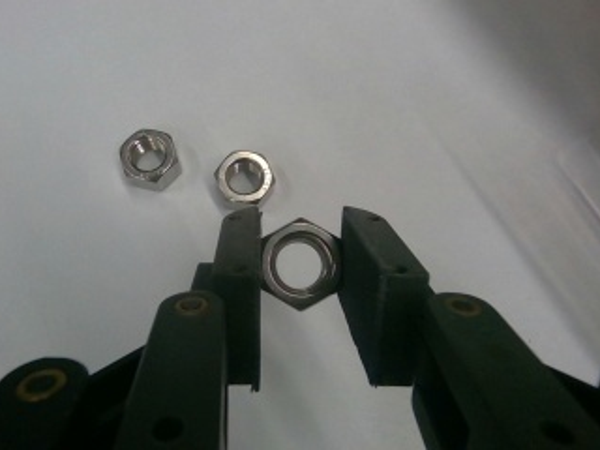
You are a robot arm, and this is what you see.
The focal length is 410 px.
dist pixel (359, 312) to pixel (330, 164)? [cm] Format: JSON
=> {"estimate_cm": 9.4}
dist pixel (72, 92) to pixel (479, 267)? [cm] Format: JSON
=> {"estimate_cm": 18.1}
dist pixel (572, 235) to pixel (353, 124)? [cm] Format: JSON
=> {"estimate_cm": 9.9}
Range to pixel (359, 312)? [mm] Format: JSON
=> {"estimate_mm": 87}
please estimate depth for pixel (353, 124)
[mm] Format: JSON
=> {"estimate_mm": 176}
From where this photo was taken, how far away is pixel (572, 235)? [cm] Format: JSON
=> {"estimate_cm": 17.4}
